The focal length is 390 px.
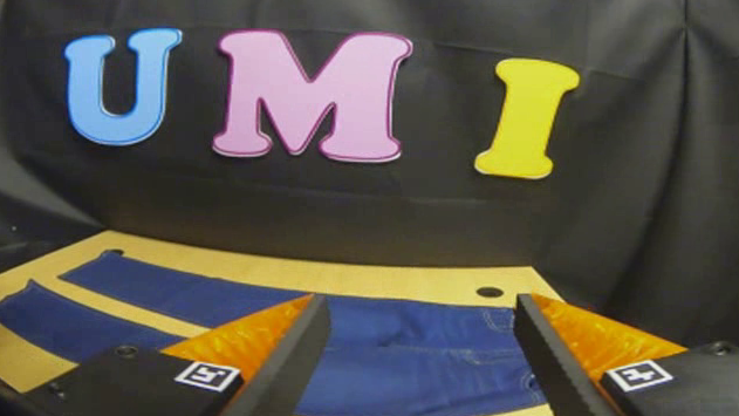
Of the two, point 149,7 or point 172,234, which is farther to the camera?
point 172,234

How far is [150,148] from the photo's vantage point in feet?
2.432

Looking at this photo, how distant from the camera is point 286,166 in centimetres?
73.1

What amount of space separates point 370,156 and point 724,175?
2.507 feet

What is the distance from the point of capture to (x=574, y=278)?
2.524 ft

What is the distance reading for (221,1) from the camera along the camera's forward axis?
61.3cm

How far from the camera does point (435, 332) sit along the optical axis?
595mm

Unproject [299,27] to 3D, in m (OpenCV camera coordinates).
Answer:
(-0.142, -0.373, 0.612)

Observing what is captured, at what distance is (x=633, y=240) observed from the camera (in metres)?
0.702

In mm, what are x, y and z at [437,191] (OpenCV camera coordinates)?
(131, -35, 714)

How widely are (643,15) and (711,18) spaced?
20.1cm

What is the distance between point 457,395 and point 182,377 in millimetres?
465

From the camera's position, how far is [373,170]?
2.325 ft

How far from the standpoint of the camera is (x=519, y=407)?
407 mm

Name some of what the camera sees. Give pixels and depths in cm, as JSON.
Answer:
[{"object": "waist", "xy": [419, 367], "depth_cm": 50.8}]

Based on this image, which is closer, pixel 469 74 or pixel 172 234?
pixel 469 74

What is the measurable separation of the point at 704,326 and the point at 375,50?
0.969m
